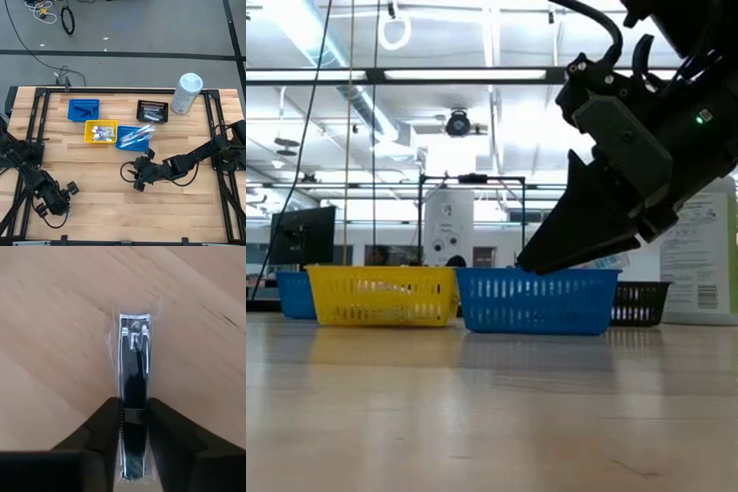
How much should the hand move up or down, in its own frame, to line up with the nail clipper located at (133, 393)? Nudge it 0.5 inches up.
